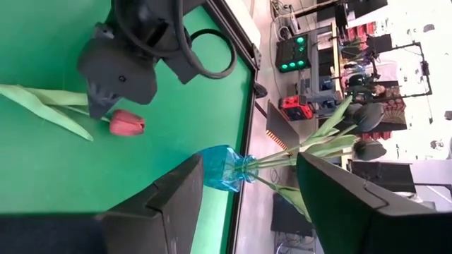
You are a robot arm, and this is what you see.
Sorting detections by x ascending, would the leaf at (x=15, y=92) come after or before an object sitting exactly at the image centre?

before

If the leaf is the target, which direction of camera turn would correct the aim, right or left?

left

